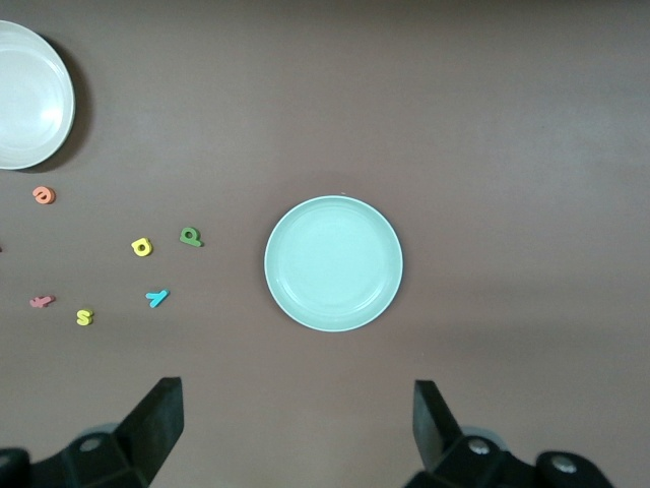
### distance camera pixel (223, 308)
60.5 cm

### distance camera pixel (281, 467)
63.8 cm

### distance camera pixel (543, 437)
61.6 cm

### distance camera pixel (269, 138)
56.9 cm

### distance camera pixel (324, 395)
61.9 cm

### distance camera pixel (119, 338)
61.7 cm

